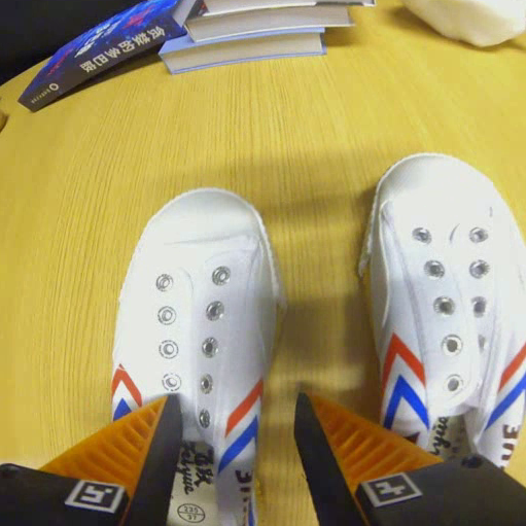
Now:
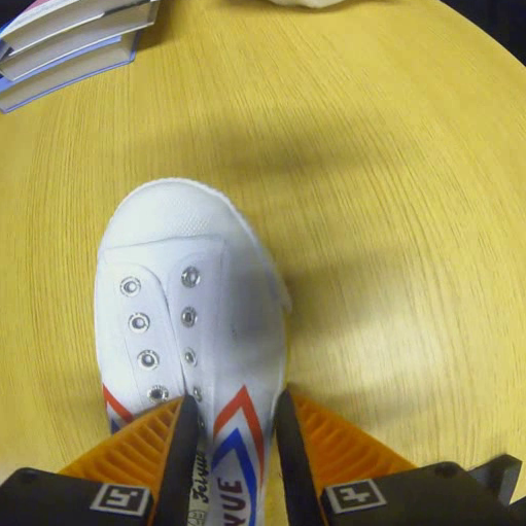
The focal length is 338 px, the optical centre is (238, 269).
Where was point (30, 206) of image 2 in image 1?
[229, 160]
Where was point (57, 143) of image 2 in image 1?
[257, 109]
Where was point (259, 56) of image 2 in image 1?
[446, 76]
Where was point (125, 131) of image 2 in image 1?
[340, 111]
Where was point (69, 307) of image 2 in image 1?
[286, 264]
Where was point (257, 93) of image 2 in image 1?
[455, 106]
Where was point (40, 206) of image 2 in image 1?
[244, 162]
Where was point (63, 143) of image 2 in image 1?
[265, 110]
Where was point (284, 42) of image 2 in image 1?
[461, 70]
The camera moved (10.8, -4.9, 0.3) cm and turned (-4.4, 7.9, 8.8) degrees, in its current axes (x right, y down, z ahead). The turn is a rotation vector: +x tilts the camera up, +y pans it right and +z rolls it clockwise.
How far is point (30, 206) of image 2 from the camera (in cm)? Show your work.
Match in image 1: (229, 160)
Lens distortion: too large to triangulate
Estimated depth ≈ 22.3 cm
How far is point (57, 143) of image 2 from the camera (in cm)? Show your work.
Match in image 1: (257, 109)
Lens distortion: too large to triangulate
Estimated depth ≈ 23.3 cm
